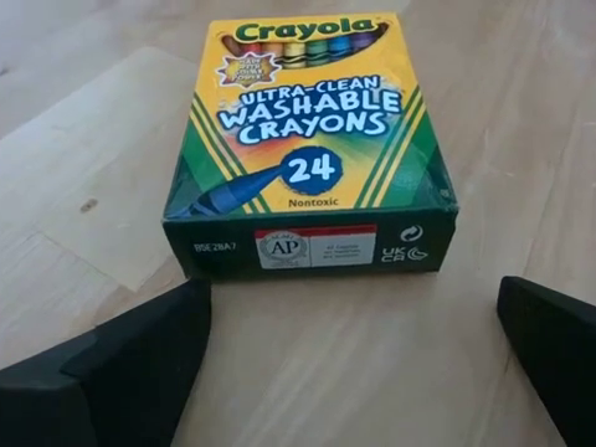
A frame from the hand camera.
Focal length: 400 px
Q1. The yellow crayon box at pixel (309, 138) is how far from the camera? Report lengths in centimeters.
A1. ~10.8 centimetres

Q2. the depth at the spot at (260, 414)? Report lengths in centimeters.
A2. ~9.4 centimetres

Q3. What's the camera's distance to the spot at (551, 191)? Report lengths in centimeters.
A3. ~13.1 centimetres

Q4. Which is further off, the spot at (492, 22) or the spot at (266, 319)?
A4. the spot at (492, 22)

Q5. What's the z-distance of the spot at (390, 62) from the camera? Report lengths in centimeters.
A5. ~12.9 centimetres

